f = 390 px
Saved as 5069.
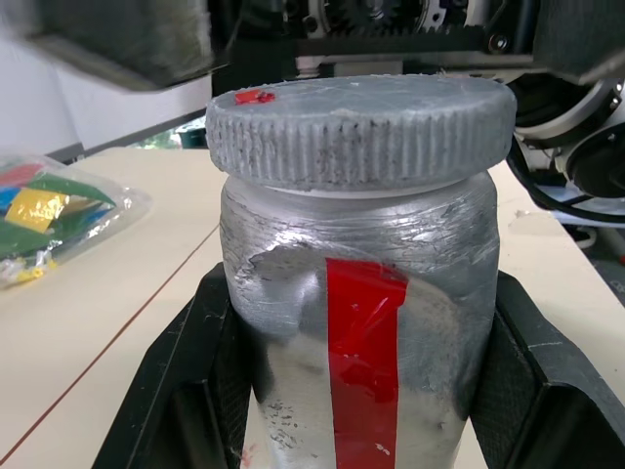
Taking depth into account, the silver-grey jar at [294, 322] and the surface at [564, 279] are 33.1 cm apart.
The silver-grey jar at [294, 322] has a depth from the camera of 6.2 cm.
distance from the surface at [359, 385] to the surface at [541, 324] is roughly 3.3 cm
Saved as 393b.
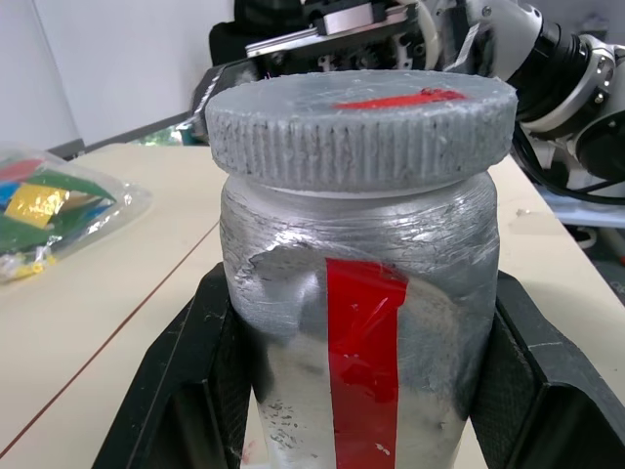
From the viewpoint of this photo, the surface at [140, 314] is 30.1 cm away.
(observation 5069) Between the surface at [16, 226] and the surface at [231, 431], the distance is 35.7 cm.
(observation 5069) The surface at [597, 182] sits 23.1 cm from the camera.
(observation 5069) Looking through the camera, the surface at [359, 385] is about 6.3 cm away.
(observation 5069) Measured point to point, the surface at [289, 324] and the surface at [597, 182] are 24.9 cm apart.
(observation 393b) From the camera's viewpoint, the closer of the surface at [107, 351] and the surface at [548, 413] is the surface at [548, 413].
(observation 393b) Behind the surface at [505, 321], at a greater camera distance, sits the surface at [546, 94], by 17.0 cm.
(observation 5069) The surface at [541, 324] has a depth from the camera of 6.5 cm.
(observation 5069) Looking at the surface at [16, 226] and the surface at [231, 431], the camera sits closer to the surface at [231, 431].
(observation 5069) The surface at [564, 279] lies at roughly 31.5 cm from the camera.
